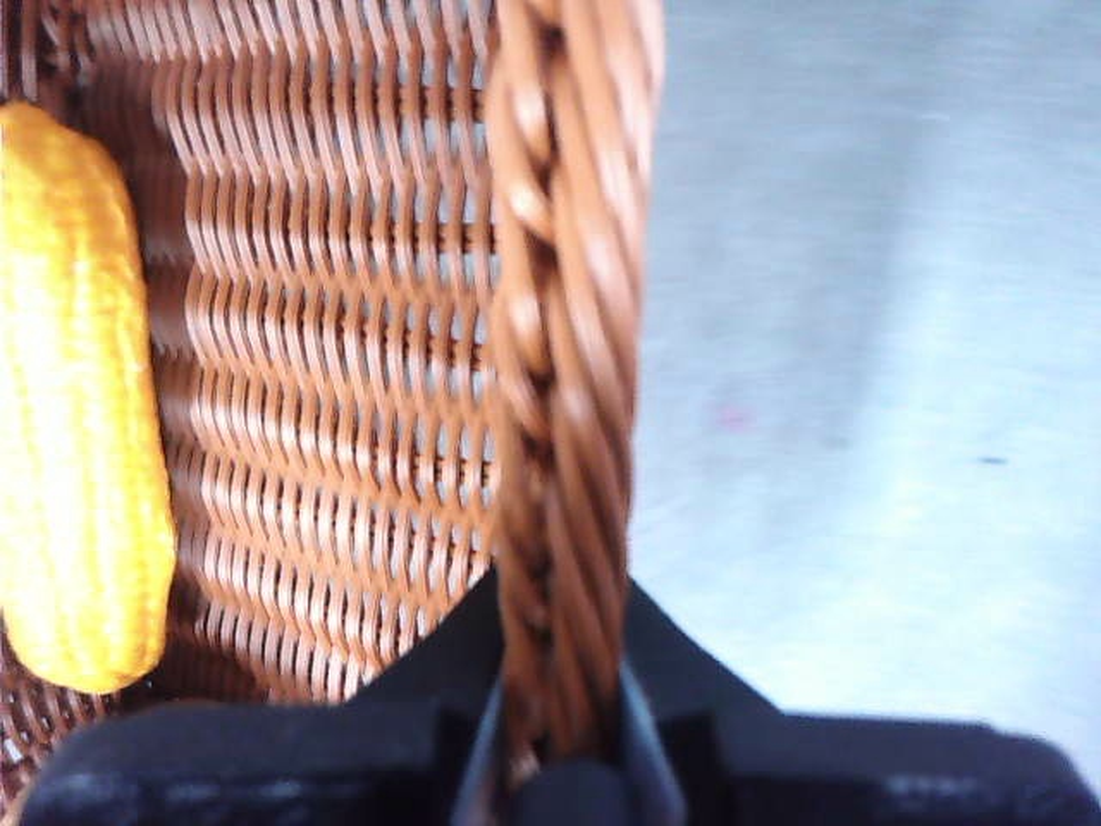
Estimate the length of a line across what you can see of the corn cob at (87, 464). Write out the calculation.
Actual span ≈ 14.3 cm
Endpoints: (87, 140), (87, 692)
Span in pixels = 692 − 140 = 552 px
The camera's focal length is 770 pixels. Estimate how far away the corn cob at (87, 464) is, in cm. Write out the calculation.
Depth = focal length × actual span / span in pixels = 770 × 14.3 / 552 = 19.9 cm
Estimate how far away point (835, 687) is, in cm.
30.2
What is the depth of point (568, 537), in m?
0.086
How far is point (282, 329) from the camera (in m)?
0.188
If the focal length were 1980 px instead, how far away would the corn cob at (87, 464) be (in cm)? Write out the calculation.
Depth = focal length × actual span / span in pixels = 1980 × 14.3 / 552 = 51.3 cm
